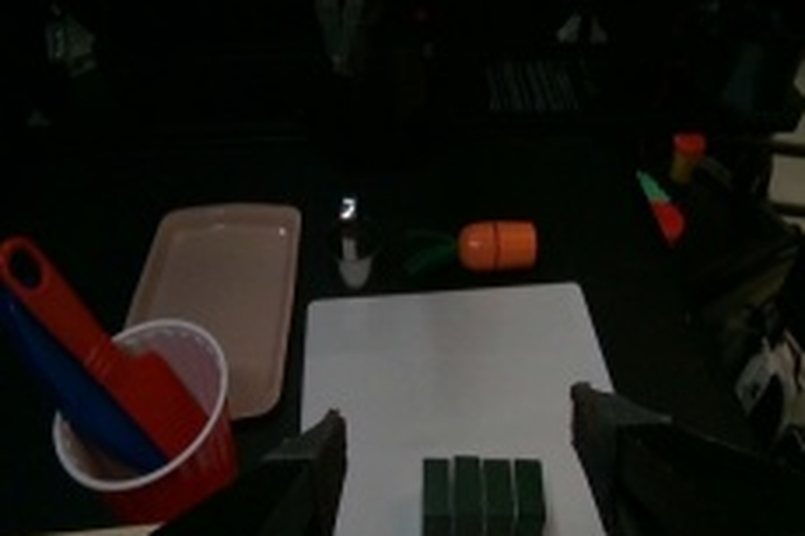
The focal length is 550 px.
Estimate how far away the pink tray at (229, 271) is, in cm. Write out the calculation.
Physical size ≈ 14.3 cm
Opposite edges: (133, 296), (290, 316)
Size in pixels = √((290 − 133)² + (316 − 296)²) = 158 px
Distance from the camera = focal length × physical size / size in pixels = 550 × 14.3 / 158 = 49.8 cm
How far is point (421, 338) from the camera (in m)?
0.501
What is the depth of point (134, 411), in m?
0.334
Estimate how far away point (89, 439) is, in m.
0.318
